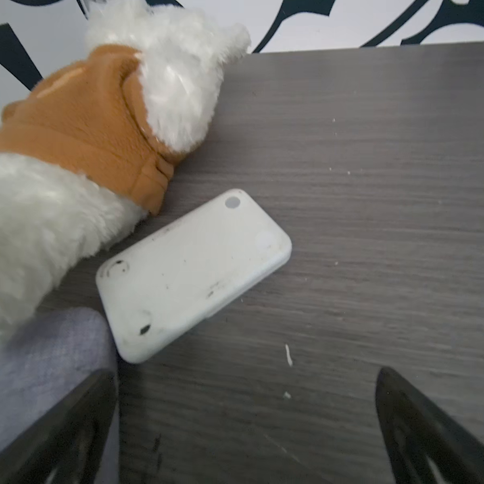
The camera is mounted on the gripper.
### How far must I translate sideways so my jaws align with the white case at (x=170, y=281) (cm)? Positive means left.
+3.9

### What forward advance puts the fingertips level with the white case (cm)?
6.3

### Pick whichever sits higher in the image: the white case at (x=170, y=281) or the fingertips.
the white case at (x=170, y=281)

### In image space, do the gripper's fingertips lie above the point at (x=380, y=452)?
yes

